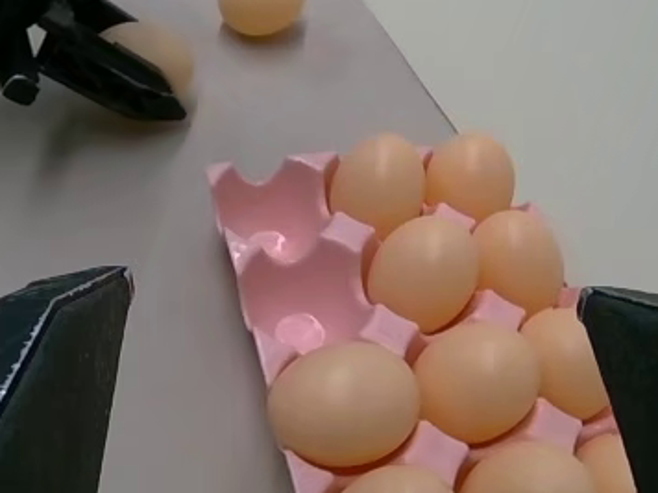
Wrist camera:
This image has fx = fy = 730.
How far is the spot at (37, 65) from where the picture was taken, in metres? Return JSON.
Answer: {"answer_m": 0.30}
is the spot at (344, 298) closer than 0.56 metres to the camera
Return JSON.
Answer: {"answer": true}
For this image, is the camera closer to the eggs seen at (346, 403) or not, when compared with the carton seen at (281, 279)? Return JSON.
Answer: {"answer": true}
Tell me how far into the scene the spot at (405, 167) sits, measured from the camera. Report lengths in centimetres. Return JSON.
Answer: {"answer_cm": 30}
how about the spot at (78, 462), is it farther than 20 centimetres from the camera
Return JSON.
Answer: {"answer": false}
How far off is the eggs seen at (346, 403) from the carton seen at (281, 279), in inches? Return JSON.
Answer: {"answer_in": 3}
